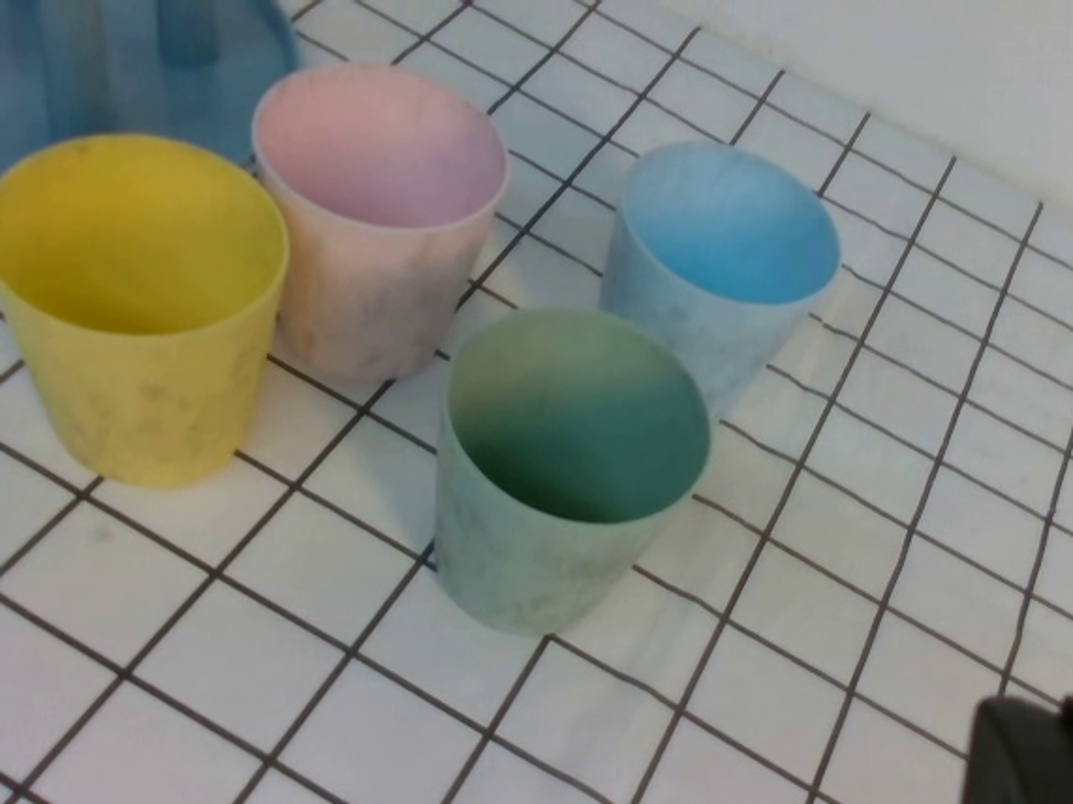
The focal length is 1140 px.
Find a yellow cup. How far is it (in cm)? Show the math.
Position in the image: (143, 248)
Endpoints: (143, 136), (143, 483)
Size in the image = 483 - 136 = 347 px
True size: about 10.3 cm
Distance = focal length * true size / size in the image = 1140 * 10.3 / 347 = 33.8 cm
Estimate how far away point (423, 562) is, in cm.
36.8
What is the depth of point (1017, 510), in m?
0.45
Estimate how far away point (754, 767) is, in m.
0.36
